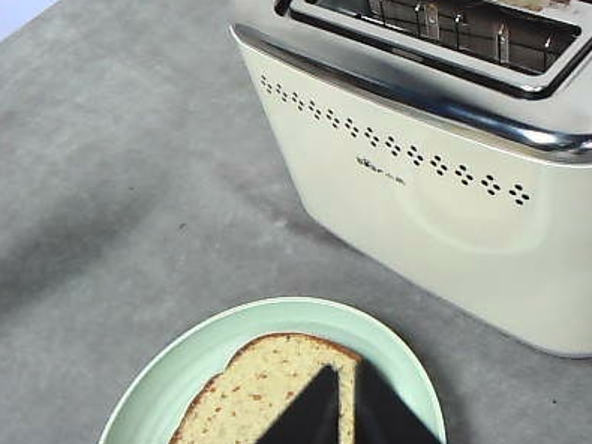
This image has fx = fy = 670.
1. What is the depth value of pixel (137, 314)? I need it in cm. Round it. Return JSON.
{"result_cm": 49}
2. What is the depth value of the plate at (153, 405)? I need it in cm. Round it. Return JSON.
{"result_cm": 42}
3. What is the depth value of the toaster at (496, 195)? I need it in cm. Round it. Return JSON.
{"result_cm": 29}
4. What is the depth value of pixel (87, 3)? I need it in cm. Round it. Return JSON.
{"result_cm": 82}
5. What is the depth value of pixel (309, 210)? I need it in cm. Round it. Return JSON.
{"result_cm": 48}
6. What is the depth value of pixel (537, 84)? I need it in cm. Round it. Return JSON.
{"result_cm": 27}
